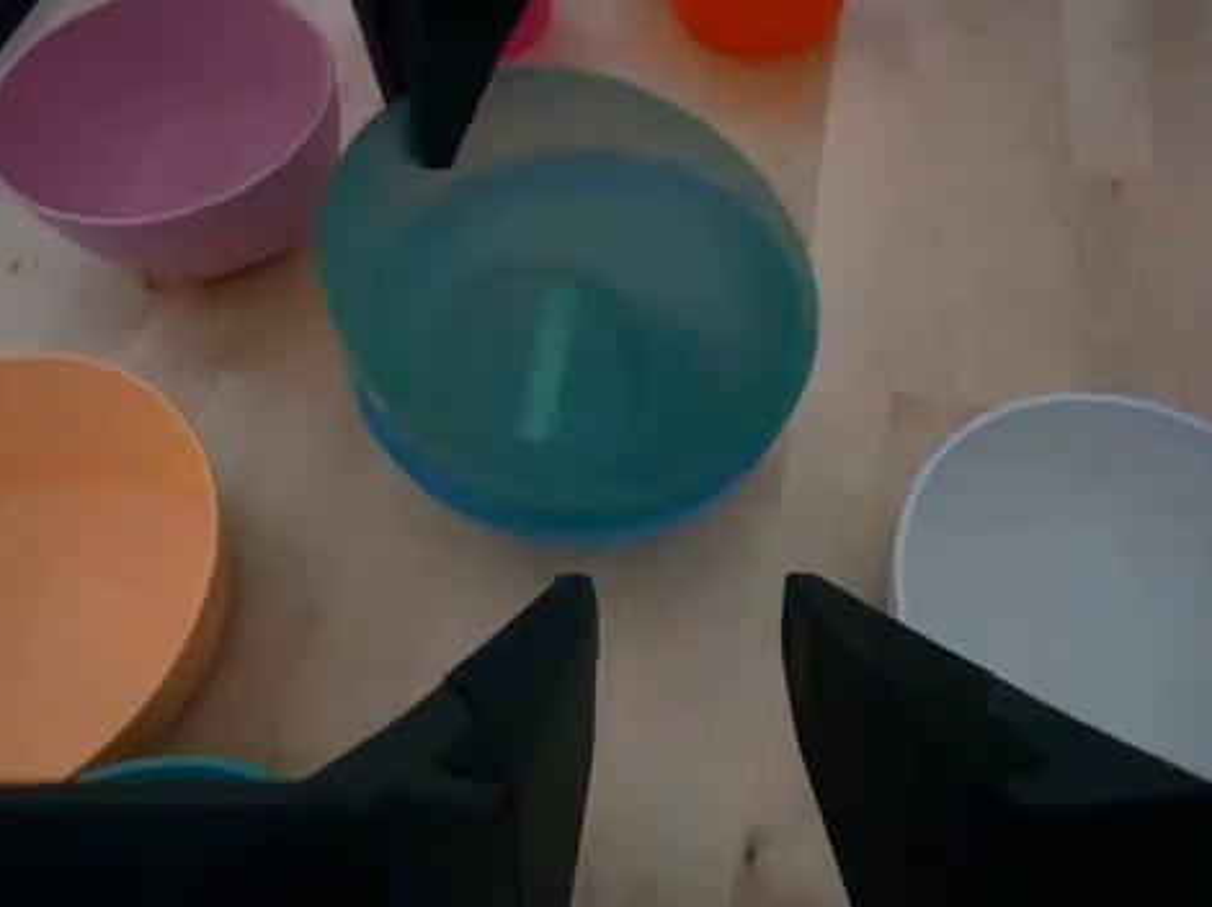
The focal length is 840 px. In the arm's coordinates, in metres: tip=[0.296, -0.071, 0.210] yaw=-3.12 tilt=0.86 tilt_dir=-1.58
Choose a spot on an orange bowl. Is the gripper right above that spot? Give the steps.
Orange bowl: at (11, 591)
Going straight down, the gripper lands at: (636, 820)
Offset right in the picture ~ -0.251 m
Offset up in the picture ~ 0.084 m
Picture right, in the arm's axes = (cos(yaw), sin(yaw)) = (cos(-3.12), sin(-3.12)) = (-1.000, -0.022)
Picture up, in the arm's axes = (-sin(yaw), cos(yaw)) = (0.022, -1.000)
Move = offset right * picture right + offset up * picture up = -0.251 * (-1.000, -0.022) + 0.084 * (0.022, -1.000) = (0.253, -0.078) m
Goal = tip + move = (0.296, -0.071) + (0.253, -0.078) = (0.549, -0.149) m
Length of the move = sqrt(0.253**2 + (-0.078)**2) = 0.265 m
Lined up (within 0.02 m)? 0.265 >= 0.02, so no
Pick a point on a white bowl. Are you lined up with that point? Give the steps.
White bowl: at (1128, 568)
Going straight down, the gripper lands at: (636, 820)
Offset right in the picture ~ 0.192 m
Offset up in the picture ~ 0.088 m
Picture right, in the arm's axes = (cos(yaw), sin(yaw)) = (cos(-3.12), sin(-3.12)) = (-1.000, -0.022)
Picture up, in the arm's axes = (-sin(yaw), cos(yaw)) = (0.022, -1.000)
Move = offset right * picture right + offset up * picture up = 0.192 * (-1.000, -0.022) + 0.088 * (0.022, -1.000) = (-0.190, -0.092) m
Goal = tip + move = (0.296, -0.071) + (-0.190, -0.092) = (0.106, -0.163) m
Length of the move = sqrt((-0.190)**2 + (-0.092)**2) = 0.211 m
Lined up (within 0.02 m)? 0.211 >= 0.02, so no
